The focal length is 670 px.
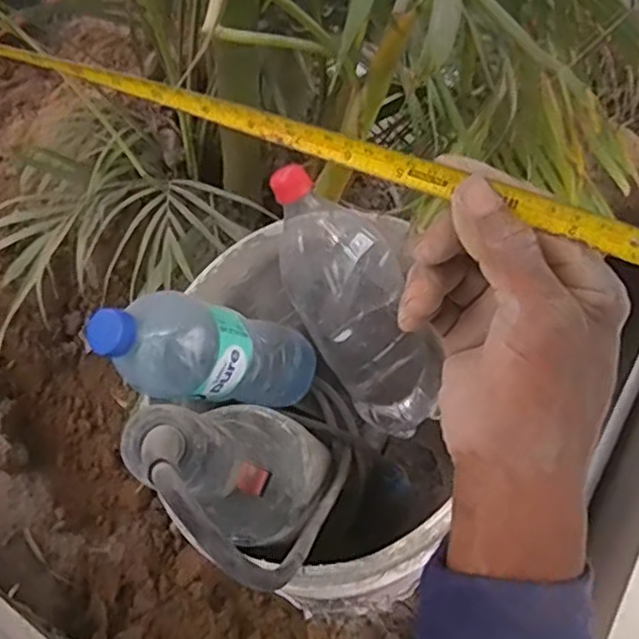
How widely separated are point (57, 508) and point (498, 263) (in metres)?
0.635

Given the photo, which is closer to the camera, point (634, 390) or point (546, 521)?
point (546, 521)

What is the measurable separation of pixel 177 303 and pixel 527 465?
11.67 inches

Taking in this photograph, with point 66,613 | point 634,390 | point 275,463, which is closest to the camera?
point 275,463

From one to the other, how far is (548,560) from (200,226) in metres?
0.533

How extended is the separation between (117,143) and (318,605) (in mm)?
498

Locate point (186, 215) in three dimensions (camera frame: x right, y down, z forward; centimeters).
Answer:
(-14.3, -11.2, 71.1)

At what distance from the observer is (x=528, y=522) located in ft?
0.906

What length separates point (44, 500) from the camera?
0.740m

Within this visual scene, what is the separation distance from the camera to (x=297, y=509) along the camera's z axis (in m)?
0.454

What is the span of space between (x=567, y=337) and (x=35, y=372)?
0.734 meters

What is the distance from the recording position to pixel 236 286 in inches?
25.06

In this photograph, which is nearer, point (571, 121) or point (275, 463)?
point (275, 463)

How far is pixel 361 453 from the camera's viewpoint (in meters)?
0.627

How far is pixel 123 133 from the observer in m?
0.733

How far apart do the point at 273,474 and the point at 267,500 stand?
0.69 inches

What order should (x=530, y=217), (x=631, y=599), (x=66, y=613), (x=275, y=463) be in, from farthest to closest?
(x=66, y=613) → (x=631, y=599) → (x=275, y=463) → (x=530, y=217)

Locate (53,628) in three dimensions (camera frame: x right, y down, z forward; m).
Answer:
(-0.255, 0.295, 0.645)

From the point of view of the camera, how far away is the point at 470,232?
0.274 metres

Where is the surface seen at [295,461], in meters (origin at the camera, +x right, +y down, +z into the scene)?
(-0.016, 0.094, 0.452)

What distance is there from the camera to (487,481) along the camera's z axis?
0.285m

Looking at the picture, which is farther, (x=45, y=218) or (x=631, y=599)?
(x=45, y=218)

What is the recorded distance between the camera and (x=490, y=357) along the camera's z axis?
0.898 feet
